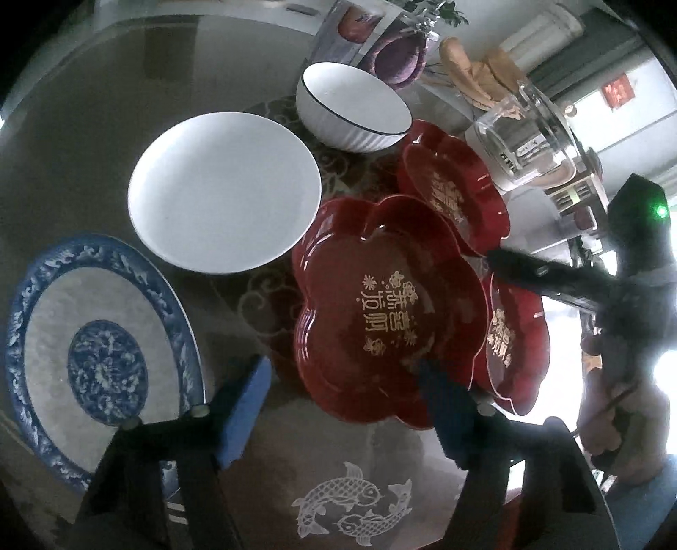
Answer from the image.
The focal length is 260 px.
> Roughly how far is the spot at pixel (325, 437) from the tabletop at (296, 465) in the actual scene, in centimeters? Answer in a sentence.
The distance separating the spot at pixel (325, 437) and the tabletop at (296, 465) is roughly 3.1 centimeters.
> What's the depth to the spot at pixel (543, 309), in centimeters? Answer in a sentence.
From the lens, the spot at pixel (543, 309) is about 28.0 centimeters away.
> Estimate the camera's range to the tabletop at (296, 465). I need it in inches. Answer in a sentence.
Along the camera's viewing axis, the tabletop at (296, 465) is 6.1 inches out.
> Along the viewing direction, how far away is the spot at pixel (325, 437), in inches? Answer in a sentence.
The distance between the lens and the spot at pixel (325, 437) is 6.7 inches.
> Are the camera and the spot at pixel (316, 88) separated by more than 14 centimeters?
Yep.
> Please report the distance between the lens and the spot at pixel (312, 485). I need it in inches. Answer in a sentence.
The range from the camera to the spot at pixel (312, 485) is 6.1 inches.
